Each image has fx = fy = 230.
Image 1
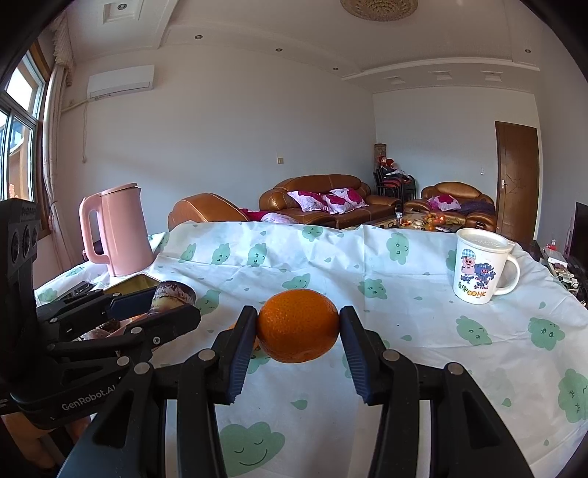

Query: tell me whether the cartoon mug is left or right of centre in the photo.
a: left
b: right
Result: b
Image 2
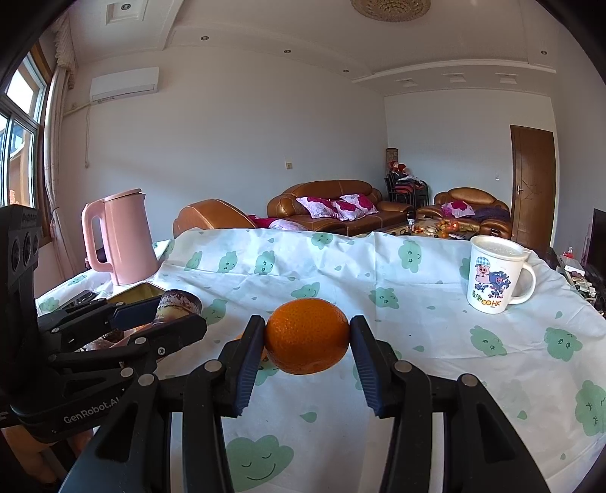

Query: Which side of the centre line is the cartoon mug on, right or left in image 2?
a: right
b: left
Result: a
